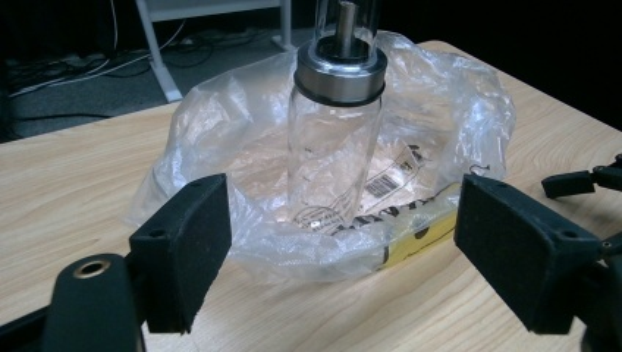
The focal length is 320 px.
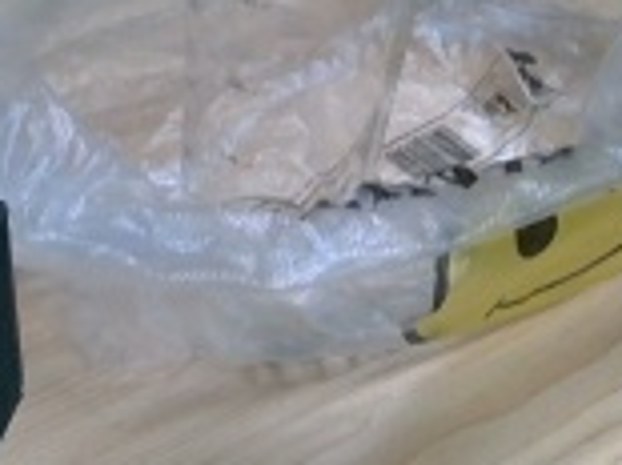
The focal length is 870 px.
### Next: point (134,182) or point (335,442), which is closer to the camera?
Point (134,182) is closer to the camera.

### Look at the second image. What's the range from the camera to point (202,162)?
It's about 24.4 centimetres away.

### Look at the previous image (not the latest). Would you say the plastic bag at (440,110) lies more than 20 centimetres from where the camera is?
Yep

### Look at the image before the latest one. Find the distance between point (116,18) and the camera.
Depth: 160.8 centimetres.

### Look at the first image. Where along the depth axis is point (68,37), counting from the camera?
Close to 162.4 centimetres.

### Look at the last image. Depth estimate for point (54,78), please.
33.3 centimetres from the camera.

